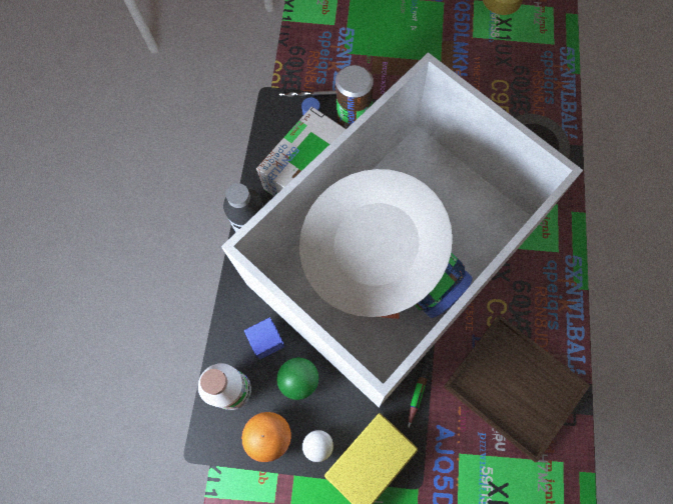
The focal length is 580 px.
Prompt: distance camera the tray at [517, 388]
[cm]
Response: 80

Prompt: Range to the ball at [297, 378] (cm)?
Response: 77

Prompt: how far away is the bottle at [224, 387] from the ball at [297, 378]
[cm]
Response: 10

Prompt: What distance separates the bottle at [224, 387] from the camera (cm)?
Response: 71

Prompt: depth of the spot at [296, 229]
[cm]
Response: 84

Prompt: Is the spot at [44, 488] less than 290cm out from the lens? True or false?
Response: True.

